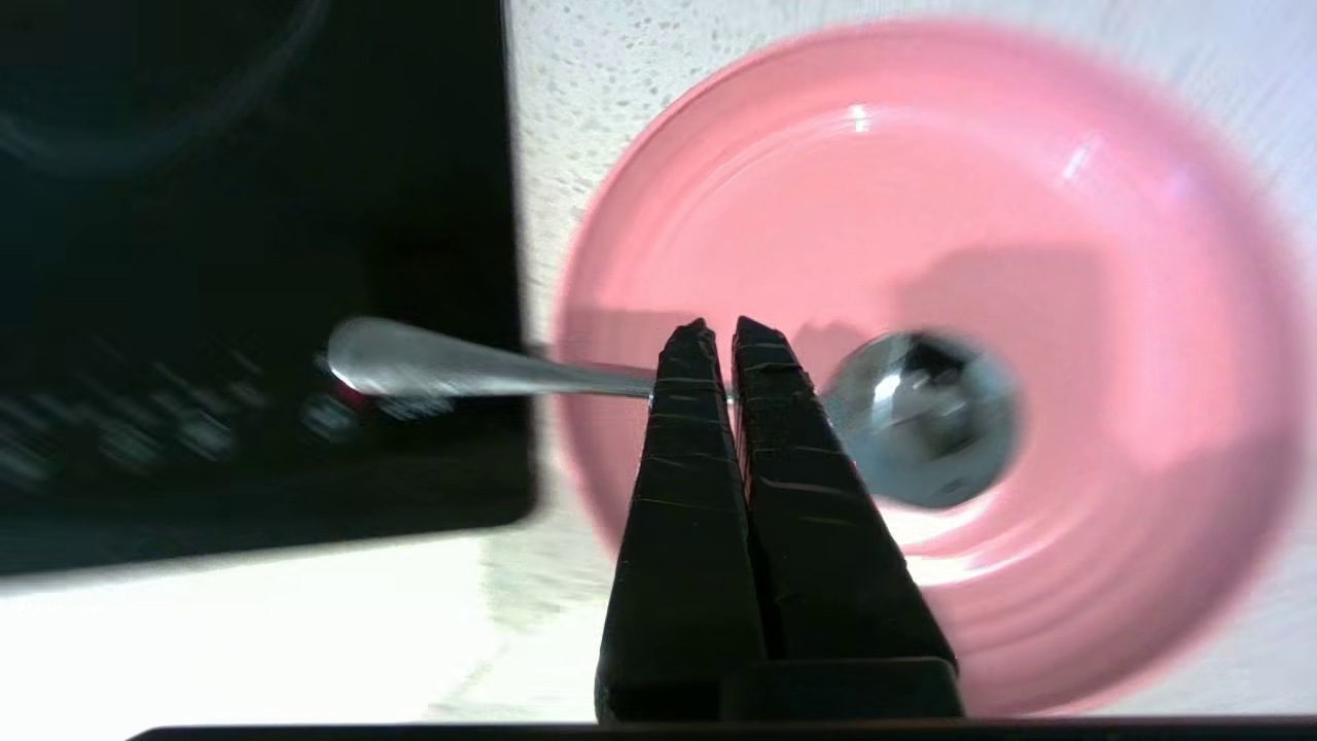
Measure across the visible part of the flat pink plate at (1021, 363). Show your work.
Actual size ≈ 21.0 cm
Endpoints: (695, 86), (1257, 563)
Size in the image = √((1257 − 695)² + (563 − 86)²) = 737 px
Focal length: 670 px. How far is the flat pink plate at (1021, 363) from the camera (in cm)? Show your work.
Depth = focal length × actual size ÷ size in the image = 670 × 21.0 ÷ 737 = 19.1 cm
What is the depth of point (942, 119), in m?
0.215
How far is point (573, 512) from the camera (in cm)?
21.6
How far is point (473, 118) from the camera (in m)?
0.247
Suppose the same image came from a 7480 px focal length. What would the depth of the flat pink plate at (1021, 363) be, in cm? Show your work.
Depth = focal length × actual size ÷ size in the image = 7480 × 21.0 ÷ 737 = 213.1 cm
